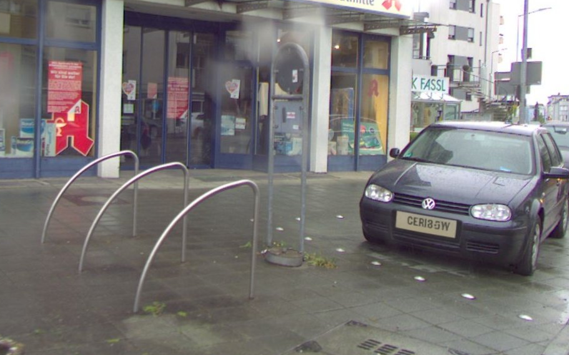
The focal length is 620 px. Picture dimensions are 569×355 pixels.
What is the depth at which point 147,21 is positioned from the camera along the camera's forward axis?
12089mm

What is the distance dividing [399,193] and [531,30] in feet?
43.2

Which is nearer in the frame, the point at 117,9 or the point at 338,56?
the point at 117,9

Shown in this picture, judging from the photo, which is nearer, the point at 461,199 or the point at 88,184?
the point at 461,199

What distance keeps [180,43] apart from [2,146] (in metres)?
7.04

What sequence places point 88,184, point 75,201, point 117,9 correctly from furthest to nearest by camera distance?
point 117,9
point 88,184
point 75,201

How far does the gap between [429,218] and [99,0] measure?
663cm

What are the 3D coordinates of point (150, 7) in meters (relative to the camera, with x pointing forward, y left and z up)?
(11.62, 2.58, 3.16)

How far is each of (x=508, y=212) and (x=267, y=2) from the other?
20.3 ft

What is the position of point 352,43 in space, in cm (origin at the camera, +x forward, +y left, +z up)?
(1479, -155, 301)

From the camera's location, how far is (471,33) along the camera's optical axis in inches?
2561

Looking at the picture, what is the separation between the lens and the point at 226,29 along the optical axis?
43.1 feet

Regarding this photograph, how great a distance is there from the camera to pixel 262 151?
13.2 metres

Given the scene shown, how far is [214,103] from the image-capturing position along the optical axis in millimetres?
13317

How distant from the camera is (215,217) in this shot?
7.74m

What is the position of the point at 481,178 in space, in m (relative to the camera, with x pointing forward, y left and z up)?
(6.67, -1.90, 0.01)

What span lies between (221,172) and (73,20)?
15.3 ft

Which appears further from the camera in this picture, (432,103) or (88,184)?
(432,103)

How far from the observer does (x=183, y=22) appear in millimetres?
12604

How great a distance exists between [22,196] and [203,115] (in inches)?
349

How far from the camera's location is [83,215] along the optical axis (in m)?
7.12

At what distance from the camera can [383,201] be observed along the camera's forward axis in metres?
6.71

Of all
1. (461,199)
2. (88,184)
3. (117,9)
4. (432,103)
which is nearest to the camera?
(461,199)
